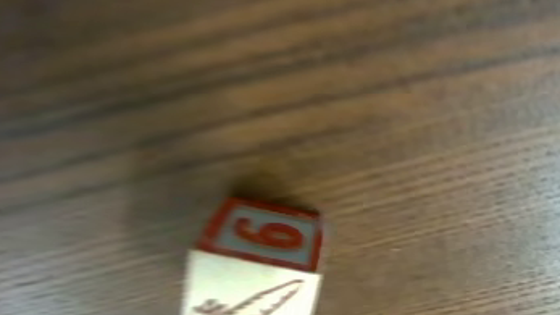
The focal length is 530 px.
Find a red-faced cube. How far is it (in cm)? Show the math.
Pixel: (254, 259)
Endpoints: (187, 272), (317, 296)
Size in the image = √((317 - 187)² + (296 - 272)²) = 132 px
Real size ≈ 3.1 cm
Distance = focal length · real size / size in the image = 530 · 3.1 / 132 = 12.4 cm
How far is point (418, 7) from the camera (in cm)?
12.8
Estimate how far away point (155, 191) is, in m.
0.146
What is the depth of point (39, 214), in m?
0.149
